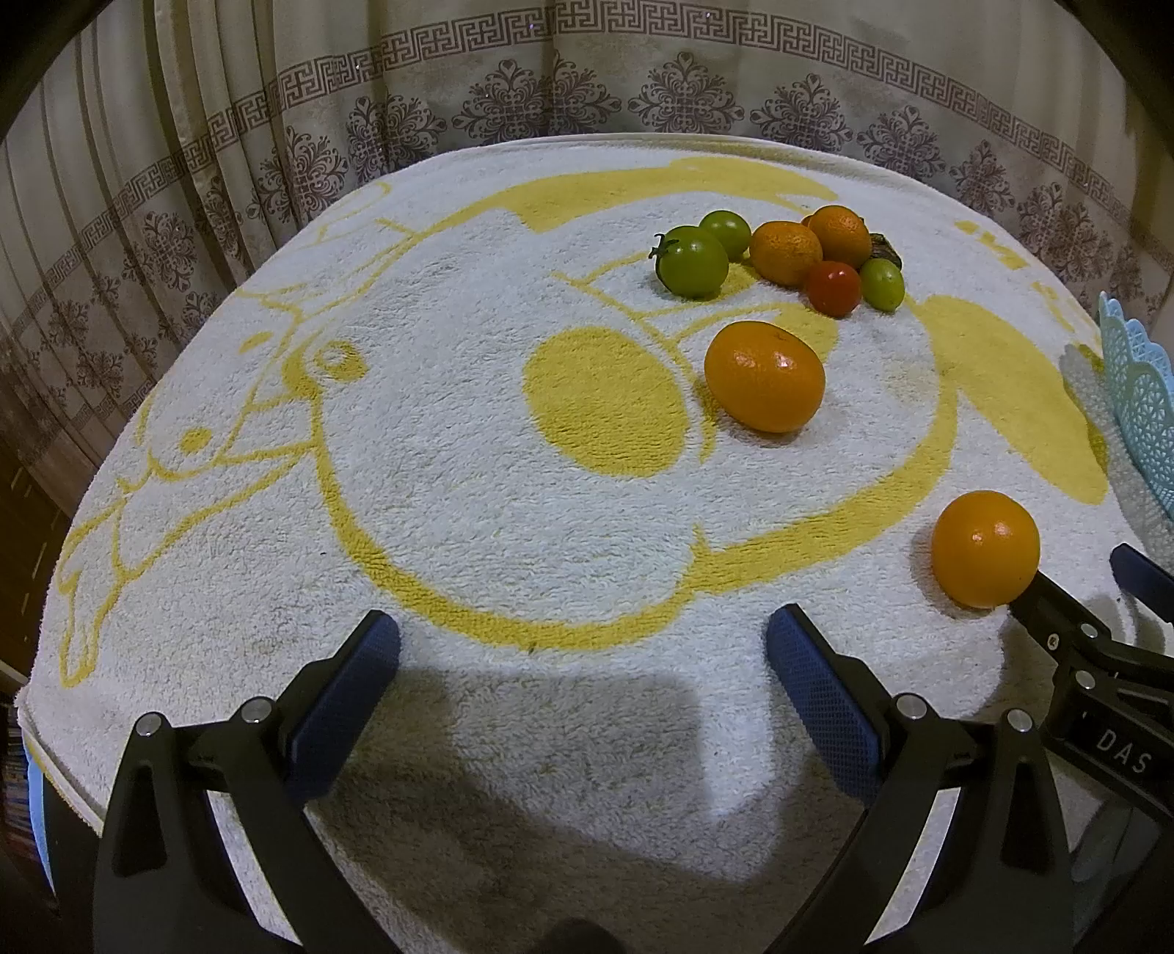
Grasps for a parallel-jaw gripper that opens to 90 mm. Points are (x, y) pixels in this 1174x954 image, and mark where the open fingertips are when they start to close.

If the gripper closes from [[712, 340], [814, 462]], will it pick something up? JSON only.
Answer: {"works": true}

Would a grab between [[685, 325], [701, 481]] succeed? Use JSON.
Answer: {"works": false, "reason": "slips"}

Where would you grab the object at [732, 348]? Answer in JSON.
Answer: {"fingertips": [[663, 385], [846, 404]]}

